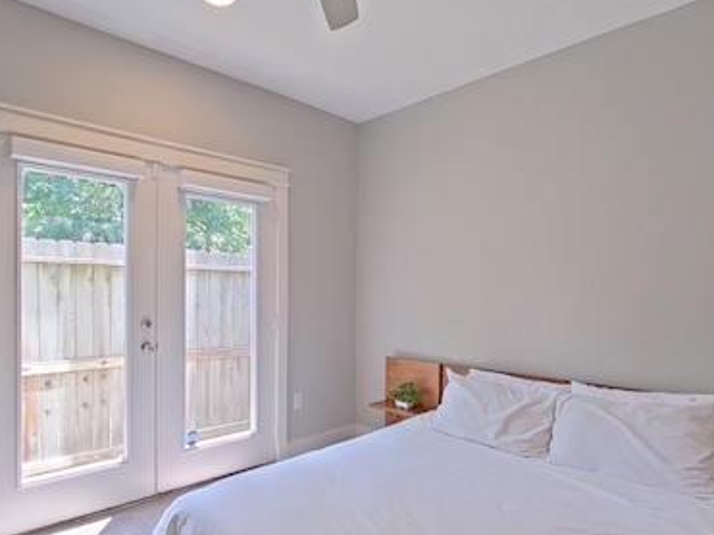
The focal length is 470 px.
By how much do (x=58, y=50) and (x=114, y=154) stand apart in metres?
0.57

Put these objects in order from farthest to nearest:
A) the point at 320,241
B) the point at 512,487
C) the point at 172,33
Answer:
the point at 320,241, the point at 172,33, the point at 512,487

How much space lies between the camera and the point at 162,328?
2.61 metres

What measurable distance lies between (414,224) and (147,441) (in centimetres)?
237

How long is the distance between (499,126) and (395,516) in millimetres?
2495

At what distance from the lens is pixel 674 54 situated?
272cm

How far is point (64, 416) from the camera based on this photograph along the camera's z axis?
2.20m

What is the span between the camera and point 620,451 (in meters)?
2.25

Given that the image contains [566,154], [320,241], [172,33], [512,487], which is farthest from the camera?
[320,241]

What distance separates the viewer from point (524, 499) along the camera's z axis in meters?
1.92

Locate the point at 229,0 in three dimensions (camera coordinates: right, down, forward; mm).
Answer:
(-632, -1274, 2264)

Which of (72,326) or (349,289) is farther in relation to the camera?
(349,289)

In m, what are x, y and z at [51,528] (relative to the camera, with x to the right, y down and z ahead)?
(-1.57, 1.35, 2.08)

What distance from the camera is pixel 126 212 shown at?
2.50m

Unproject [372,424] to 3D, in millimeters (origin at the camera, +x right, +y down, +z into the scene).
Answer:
(86, 1275, 3817)

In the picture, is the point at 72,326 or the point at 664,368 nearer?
the point at 72,326

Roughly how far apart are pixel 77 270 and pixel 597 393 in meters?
2.74

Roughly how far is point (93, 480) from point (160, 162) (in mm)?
1832

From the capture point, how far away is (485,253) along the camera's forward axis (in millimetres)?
3283

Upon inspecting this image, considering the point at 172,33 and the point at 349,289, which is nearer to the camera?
the point at 172,33

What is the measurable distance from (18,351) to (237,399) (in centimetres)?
145

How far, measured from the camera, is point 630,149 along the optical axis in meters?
2.82

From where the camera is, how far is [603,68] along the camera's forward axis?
2.92 m
